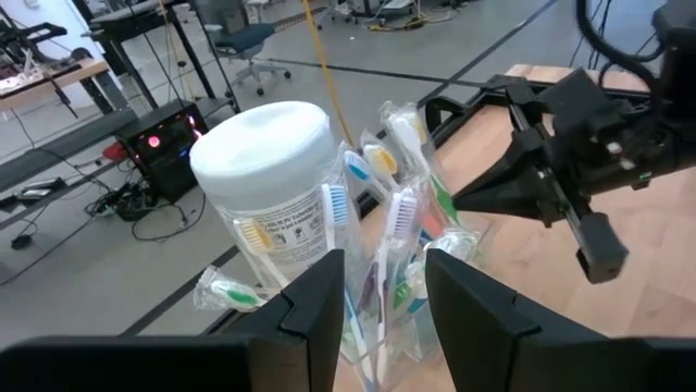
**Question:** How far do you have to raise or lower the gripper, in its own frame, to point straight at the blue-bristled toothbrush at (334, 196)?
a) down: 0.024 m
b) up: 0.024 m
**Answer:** a)

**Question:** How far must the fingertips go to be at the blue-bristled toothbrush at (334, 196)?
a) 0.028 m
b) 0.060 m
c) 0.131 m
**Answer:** c)

